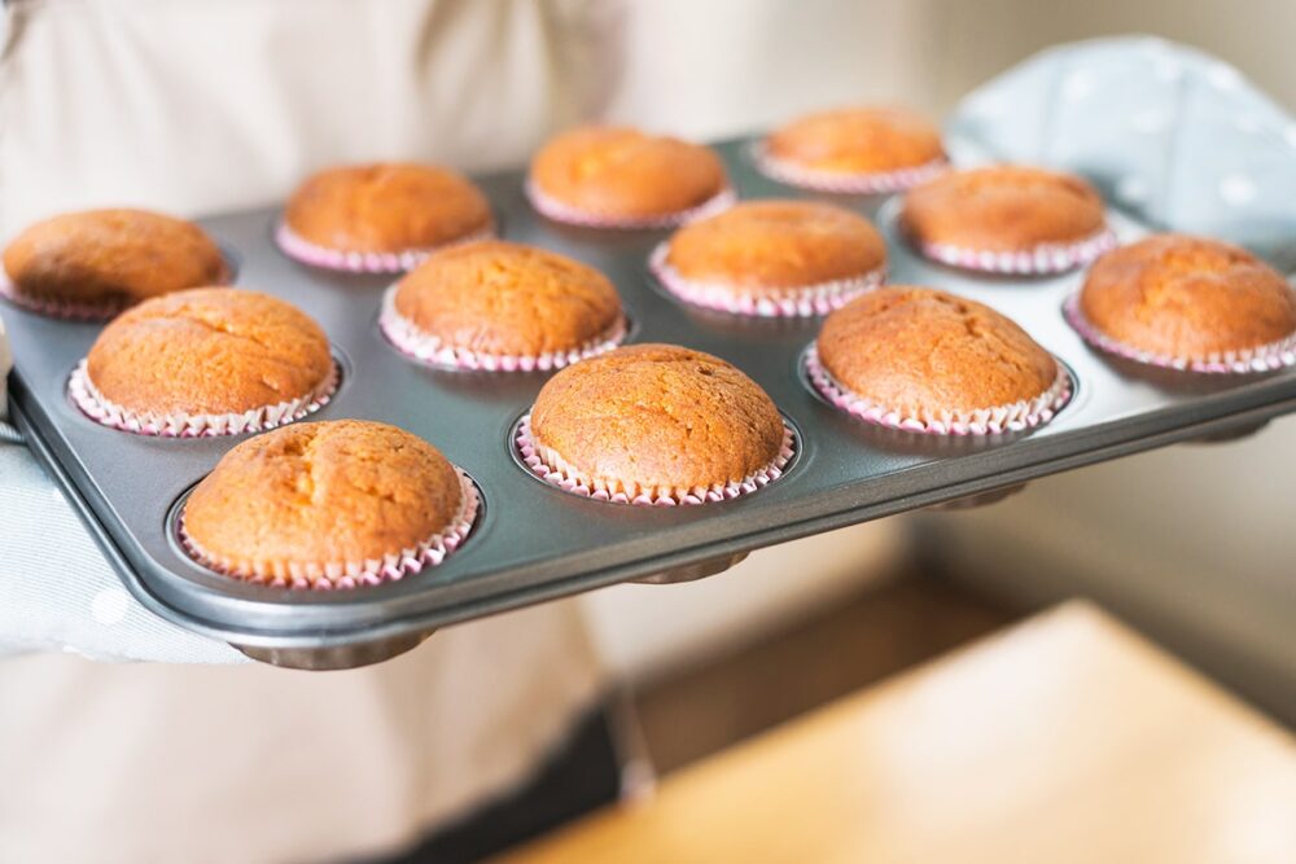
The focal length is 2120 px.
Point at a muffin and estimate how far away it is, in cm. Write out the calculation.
Location: (328, 508)
Endpoints: (180, 518), (476, 495)
Apparent size = √((476 − 180)² + (518 − 495)²) = 297 px
Actual size ≈ 7.0 cm
Depth = focal length × actual size ÷ apparent size = 2120 × 7.0 ÷ 297 = 50.0 cm
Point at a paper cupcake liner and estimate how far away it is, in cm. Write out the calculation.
Location: (347, 568)
Endpoints: (195, 560), (467, 536)
Apparent size = √((467 − 195)² + (560 − 536)²) = 273 px
Actual size ≈ 6.4 cm
Depth = focal length × actual size ÷ apparent size = 2120 × 6.4 ÷ 273 = 49.7 cm
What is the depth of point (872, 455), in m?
0.554
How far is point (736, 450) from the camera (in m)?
0.536
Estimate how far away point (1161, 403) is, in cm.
58.3
